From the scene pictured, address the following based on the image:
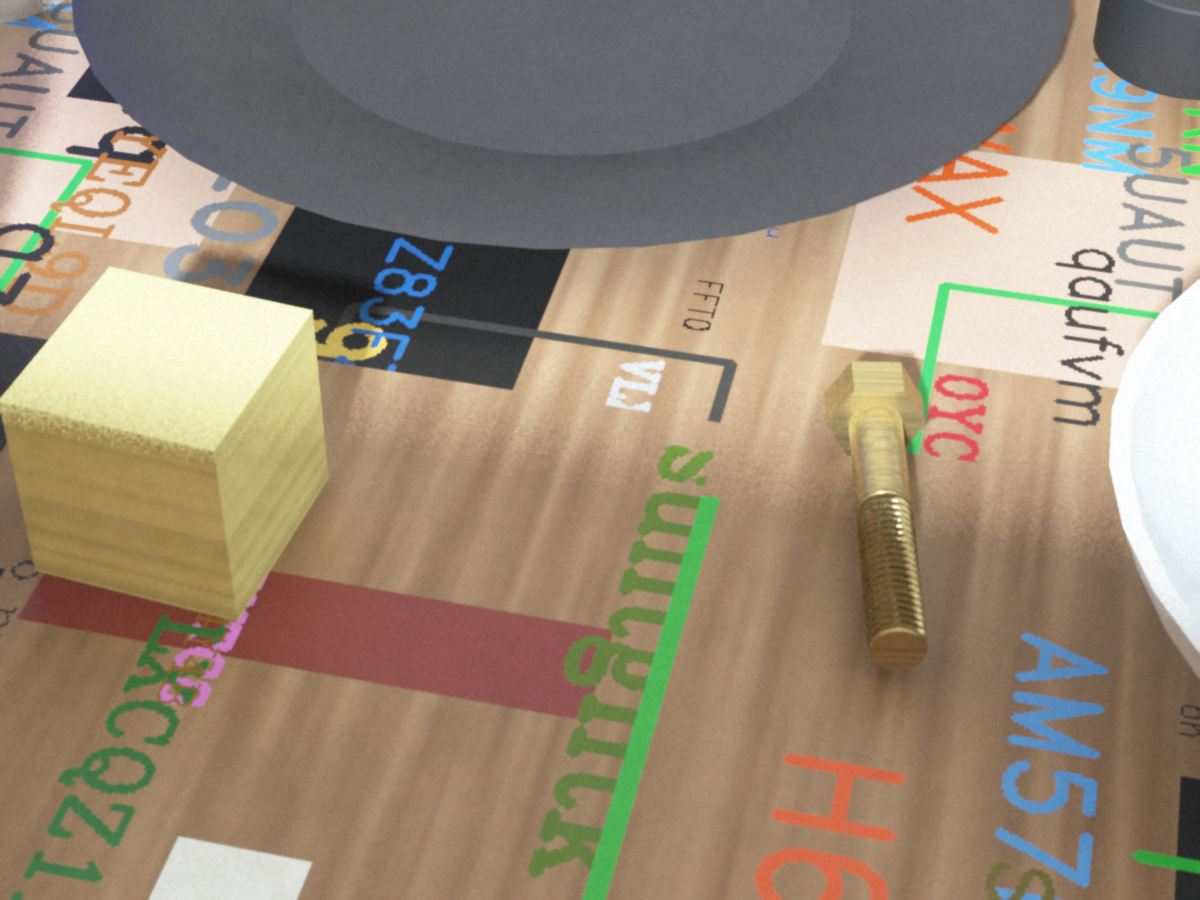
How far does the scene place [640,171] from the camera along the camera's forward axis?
1.537 ft

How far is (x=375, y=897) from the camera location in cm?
33.9

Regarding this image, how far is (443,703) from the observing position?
1.211 ft

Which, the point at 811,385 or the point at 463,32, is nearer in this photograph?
the point at 811,385

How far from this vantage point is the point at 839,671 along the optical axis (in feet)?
1.231

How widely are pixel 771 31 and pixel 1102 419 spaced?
5.68 inches

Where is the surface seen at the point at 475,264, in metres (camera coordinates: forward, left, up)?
(0.460, 0.025, 0.038)

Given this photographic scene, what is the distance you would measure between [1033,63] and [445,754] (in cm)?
22.2

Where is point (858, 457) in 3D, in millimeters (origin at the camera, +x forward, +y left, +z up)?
(400, -46, -1)

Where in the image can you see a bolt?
(884,511)

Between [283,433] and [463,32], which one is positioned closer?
[283,433]

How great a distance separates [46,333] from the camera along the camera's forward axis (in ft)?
1.448

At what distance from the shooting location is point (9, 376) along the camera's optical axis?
1.415ft

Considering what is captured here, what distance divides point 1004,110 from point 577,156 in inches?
3.58

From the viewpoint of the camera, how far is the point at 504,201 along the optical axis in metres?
0.455

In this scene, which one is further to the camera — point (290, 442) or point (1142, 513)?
point (290, 442)

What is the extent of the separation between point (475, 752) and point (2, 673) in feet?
0.265

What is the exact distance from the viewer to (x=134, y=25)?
50.4cm
